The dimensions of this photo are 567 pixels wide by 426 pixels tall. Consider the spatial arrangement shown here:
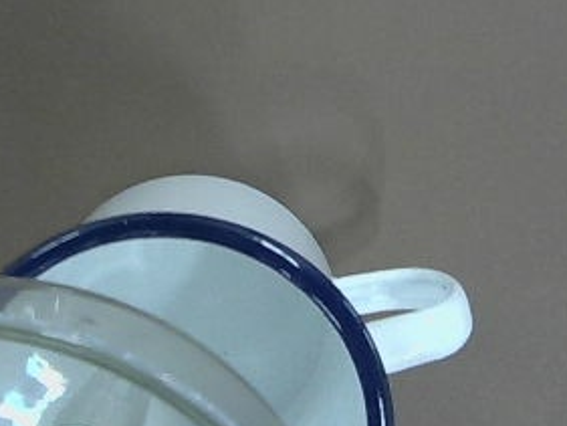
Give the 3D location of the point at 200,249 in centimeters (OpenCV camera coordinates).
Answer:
(-2.0, 0.9, 23.0)

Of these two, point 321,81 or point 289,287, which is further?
point 321,81

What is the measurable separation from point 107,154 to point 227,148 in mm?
40

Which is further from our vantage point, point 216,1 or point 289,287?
point 216,1

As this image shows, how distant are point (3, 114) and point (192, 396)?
166 mm

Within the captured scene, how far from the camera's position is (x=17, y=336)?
0.179 meters

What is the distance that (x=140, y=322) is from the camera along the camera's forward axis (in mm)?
184

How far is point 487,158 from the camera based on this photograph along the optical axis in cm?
31.6

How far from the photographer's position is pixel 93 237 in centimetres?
22.8

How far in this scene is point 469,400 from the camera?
0.333m

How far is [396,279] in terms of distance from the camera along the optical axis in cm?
29.6

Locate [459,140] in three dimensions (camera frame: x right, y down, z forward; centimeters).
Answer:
(5.9, -2.4, 31.4)

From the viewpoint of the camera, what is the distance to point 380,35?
307 mm

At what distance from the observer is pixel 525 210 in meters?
0.320

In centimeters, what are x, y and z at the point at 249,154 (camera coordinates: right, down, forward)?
(-1.2, -2.0, 31.4)

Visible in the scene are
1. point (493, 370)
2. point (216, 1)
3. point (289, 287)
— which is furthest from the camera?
point (493, 370)

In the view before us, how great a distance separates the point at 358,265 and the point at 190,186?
6.4 cm

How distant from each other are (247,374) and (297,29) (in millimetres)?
120

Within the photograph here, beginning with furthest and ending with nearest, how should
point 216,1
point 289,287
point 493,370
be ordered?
1. point 493,370
2. point 216,1
3. point 289,287

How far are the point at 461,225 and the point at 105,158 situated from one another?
12.2 centimetres

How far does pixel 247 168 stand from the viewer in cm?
31.5

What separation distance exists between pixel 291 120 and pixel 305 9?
0.037m
